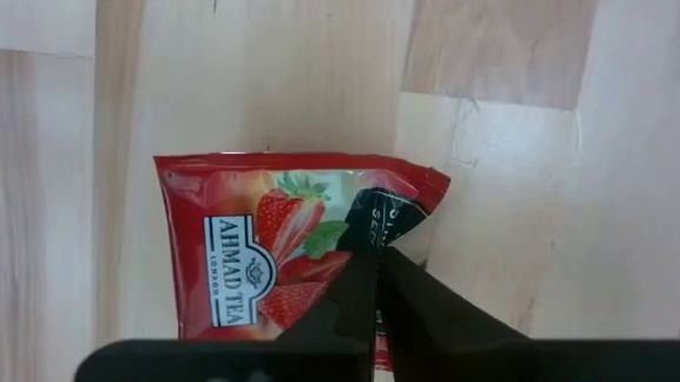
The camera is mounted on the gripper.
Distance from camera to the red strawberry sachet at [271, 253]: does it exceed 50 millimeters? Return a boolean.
True
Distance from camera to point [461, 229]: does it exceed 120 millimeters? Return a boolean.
False
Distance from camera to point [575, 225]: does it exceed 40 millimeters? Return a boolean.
True
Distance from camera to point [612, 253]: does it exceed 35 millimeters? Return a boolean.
True
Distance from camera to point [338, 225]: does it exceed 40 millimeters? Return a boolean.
True
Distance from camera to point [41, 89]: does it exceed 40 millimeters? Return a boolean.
True
